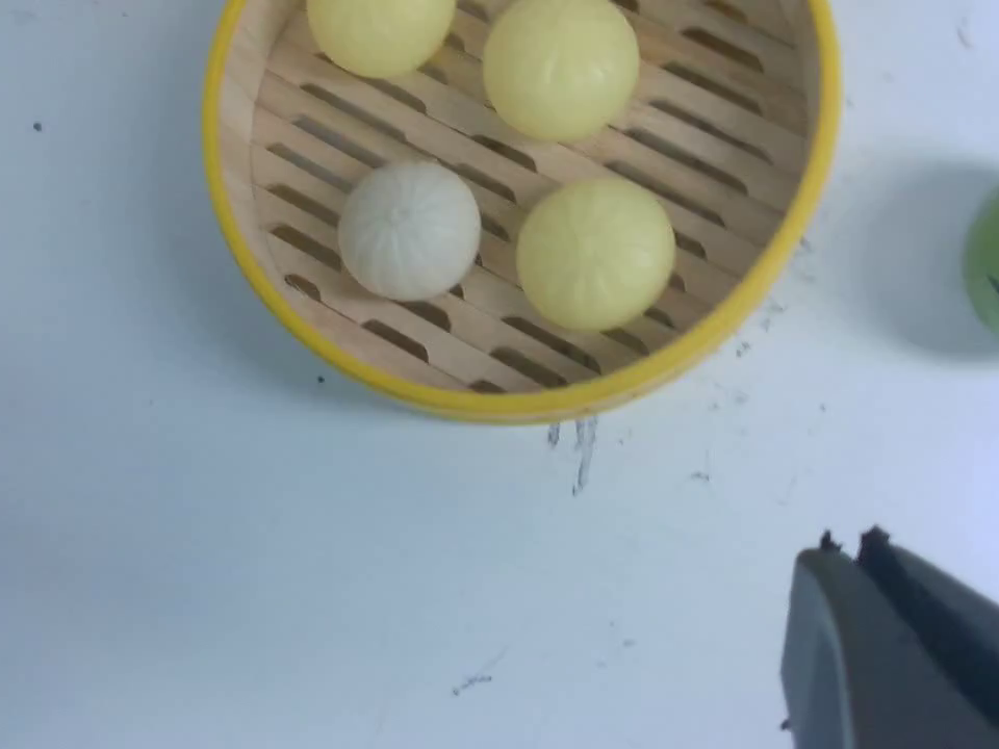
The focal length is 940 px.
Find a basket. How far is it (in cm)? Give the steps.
Position in the image: (723, 133)
Opposite edges: (216, 211), (813, 211)
Span in the image = 813 − 216 = 597 px
True span ≈ 21.2 cm
Distance = focal length × true span ÷ span in the image = 940 × 21.2 ÷ 597 = 33.4 cm
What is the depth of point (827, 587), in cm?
9.9
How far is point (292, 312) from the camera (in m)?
0.35
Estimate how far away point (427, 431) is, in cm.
39.9
